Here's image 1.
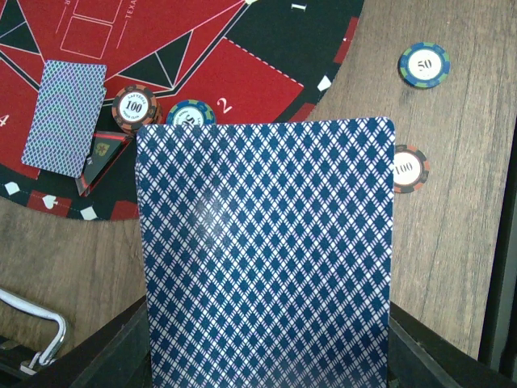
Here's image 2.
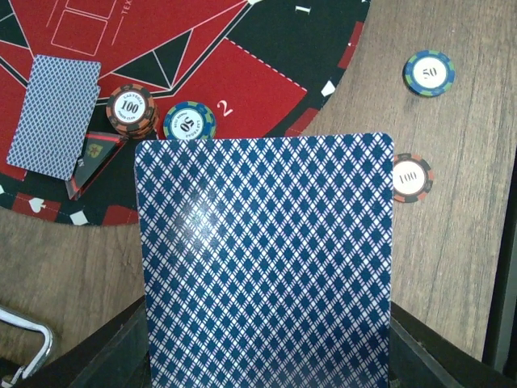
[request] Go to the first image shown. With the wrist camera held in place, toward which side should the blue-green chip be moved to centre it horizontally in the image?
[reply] left
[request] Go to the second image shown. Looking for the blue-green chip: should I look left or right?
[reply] right
